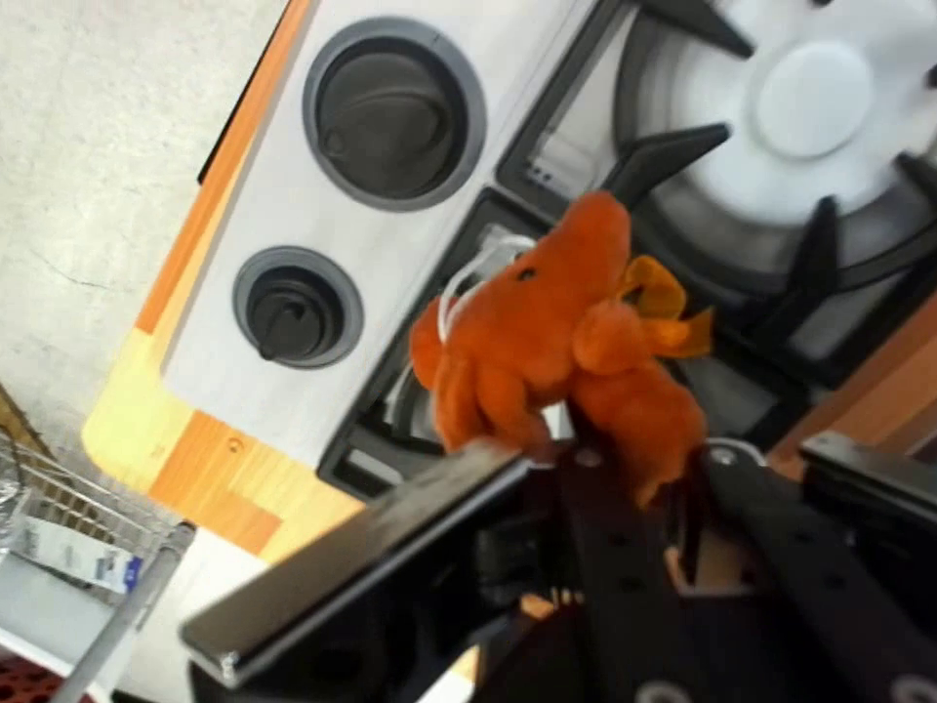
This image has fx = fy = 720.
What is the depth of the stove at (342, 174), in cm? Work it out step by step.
Actual size ~ 7.2 cm
Edge pixels: (261, 127), (451, 237)
Apparent size = sqrt((451 - 261)**2 + (237 - 127)**2) = 220 px
Distance = focal length * actual size / apparent size = 720 * 7.2 / 220 = 23.6 cm
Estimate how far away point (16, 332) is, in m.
1.035
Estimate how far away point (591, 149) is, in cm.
22.3
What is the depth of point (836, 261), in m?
0.218
